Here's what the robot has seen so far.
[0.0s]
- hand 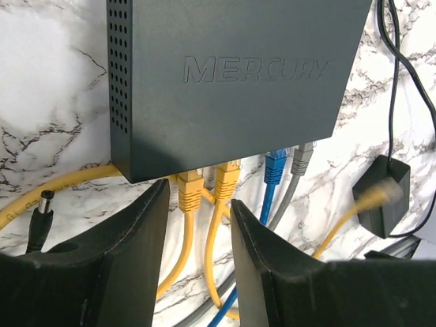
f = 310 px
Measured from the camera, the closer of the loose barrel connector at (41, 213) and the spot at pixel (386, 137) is the loose barrel connector at (41, 213).
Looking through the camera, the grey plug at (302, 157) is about 233 millimeters away.
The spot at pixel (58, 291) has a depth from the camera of 45 millimeters.
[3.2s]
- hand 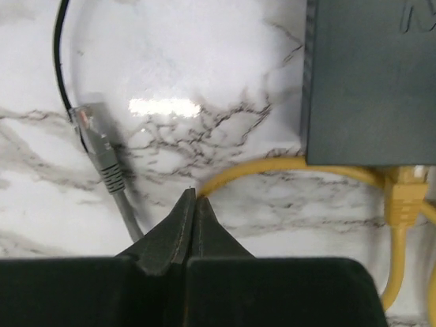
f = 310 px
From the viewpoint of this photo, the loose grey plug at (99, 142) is 139 millimeters away.
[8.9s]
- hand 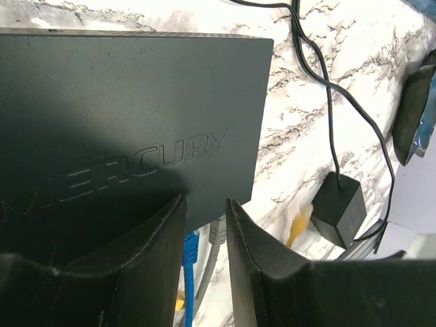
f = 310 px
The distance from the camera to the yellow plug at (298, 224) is 342 millimeters.
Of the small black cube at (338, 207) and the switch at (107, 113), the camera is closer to the switch.
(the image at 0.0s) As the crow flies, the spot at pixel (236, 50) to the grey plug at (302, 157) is 116 millimeters.
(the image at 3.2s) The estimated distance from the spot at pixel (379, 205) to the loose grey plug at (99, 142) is 134 millimeters.
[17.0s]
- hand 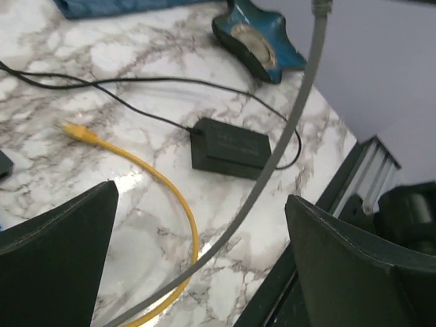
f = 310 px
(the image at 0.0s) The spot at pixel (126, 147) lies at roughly 132 millimeters from the camera.
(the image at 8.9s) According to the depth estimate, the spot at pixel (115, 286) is 60 millimeters from the camera.
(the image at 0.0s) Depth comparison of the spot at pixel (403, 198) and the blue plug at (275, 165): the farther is the spot at pixel (403, 198).
